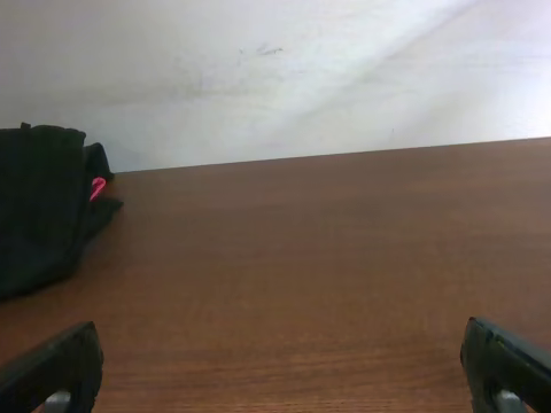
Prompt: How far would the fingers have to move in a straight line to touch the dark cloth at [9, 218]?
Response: 39.7 centimetres

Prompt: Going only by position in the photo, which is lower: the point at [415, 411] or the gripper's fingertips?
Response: the point at [415, 411]

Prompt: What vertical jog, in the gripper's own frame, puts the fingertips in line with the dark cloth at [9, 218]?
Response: 10.4 centimetres down

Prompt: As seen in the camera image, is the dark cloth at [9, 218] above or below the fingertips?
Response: above

